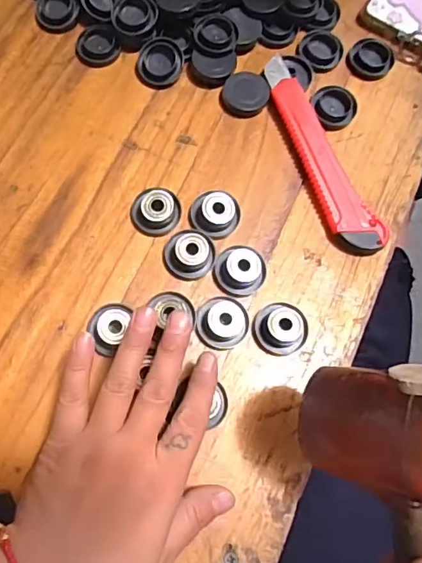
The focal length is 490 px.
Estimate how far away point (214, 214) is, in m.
0.32
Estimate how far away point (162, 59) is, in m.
0.36
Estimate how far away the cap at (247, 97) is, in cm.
36.1
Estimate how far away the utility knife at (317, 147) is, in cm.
34.7
